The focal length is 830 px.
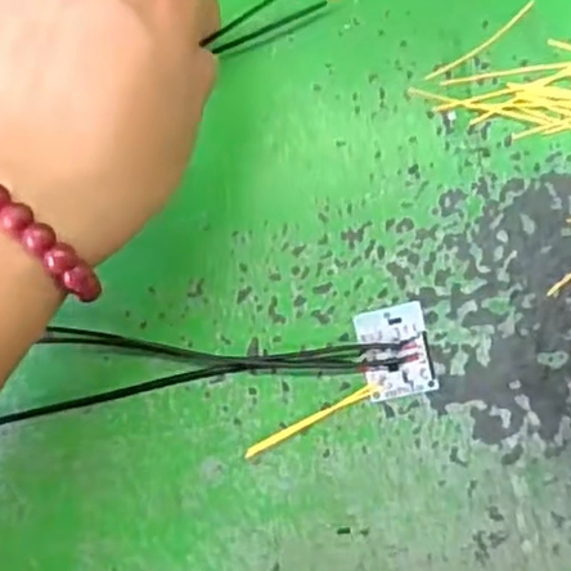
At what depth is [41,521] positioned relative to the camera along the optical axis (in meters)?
0.305

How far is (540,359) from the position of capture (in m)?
0.296

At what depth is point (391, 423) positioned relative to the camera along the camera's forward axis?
297mm

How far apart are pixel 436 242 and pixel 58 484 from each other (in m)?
0.163

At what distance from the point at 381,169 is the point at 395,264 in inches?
1.41

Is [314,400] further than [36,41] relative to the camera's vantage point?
Yes

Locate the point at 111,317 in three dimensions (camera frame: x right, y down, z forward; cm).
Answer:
(-6.4, 1.1, 30.7)

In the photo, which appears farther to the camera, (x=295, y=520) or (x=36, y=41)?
(x=295, y=520)

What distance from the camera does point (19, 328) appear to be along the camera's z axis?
0.743 feet

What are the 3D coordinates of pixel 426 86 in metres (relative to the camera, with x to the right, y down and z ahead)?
(0.053, -0.075, 0.305)

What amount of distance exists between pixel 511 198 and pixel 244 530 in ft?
0.503

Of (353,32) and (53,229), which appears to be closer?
(53,229)

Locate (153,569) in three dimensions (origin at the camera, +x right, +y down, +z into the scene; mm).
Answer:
(-46, 100, 301)

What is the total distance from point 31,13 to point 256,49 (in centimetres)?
10.1

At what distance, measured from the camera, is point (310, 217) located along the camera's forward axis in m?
0.304

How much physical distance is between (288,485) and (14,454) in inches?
3.93

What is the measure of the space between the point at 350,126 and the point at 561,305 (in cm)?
10.1

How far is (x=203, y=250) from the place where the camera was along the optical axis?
307mm

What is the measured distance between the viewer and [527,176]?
0.984 feet

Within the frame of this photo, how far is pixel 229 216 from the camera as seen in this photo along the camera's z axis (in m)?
0.307

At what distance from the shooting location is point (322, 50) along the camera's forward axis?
12.19 inches
